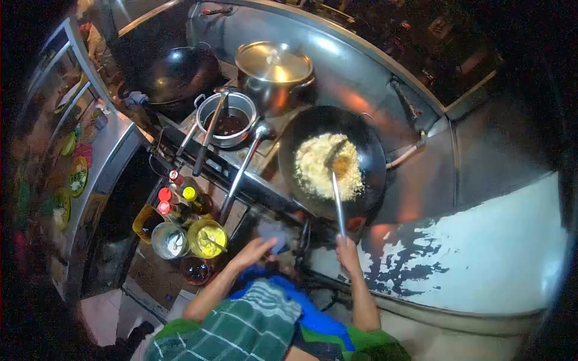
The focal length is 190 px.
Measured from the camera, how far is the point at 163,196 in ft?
1.699

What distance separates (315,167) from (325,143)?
113mm

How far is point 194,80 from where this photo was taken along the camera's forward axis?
0.706m

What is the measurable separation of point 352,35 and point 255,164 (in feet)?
2.374

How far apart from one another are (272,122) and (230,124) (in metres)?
0.179

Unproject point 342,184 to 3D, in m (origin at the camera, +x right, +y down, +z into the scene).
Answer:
(0.213, -0.007, 0.764)

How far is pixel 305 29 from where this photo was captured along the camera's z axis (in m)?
0.629

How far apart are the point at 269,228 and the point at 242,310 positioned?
11.95 inches

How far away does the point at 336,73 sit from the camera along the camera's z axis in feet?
2.336

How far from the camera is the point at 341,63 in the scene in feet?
2.231

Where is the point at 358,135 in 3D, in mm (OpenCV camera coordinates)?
(306, -232, 791)

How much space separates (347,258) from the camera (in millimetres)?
494

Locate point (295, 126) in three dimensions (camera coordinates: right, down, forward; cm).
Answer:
(1.7, -25.8, 77.0)

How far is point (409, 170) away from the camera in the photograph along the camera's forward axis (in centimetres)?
74.8

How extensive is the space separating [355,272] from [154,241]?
62.5 cm

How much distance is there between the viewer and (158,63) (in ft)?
2.033

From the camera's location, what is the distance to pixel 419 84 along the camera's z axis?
1.933 ft
